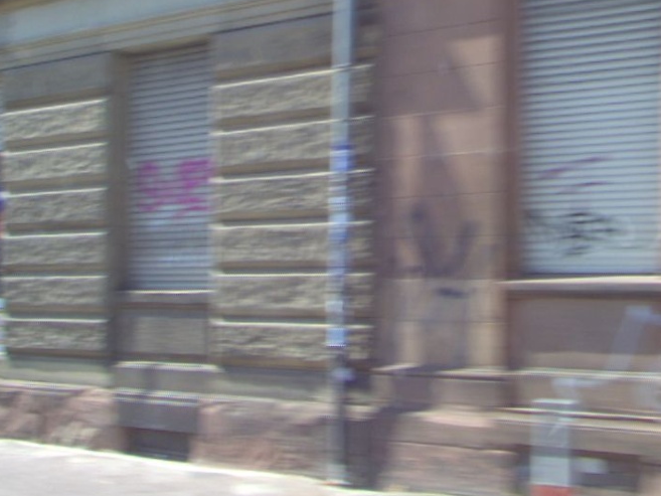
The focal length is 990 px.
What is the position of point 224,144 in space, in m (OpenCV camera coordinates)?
(-0.82, -0.78, 7.80)

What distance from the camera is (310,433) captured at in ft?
23.8

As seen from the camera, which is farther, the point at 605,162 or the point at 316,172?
the point at 316,172

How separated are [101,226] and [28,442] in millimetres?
2006

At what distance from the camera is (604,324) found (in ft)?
20.3

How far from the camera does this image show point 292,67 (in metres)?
7.51

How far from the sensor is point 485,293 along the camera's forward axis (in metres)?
6.56

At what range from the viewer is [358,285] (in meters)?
7.08

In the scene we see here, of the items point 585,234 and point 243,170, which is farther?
point 243,170

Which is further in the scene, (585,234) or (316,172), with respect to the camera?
(316,172)

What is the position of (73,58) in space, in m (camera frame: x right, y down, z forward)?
(-2.27, -1.61, 8.90)

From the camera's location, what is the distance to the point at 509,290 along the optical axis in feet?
21.4

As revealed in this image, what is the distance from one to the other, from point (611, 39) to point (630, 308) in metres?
1.71

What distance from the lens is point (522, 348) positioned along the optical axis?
6.49 m

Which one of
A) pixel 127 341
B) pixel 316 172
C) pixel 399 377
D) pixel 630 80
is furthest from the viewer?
pixel 127 341

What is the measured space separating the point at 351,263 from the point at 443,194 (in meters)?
0.84

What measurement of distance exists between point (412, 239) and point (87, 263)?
318cm

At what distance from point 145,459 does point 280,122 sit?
2.88 metres

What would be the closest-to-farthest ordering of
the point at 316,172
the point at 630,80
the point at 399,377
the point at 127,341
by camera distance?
the point at 630,80 < the point at 399,377 < the point at 316,172 < the point at 127,341

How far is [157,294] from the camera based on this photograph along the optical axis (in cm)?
828

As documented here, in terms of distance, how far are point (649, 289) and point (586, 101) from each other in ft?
4.29

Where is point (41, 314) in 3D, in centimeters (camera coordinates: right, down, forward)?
(-260, 58, 902)

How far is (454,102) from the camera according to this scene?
6.76m
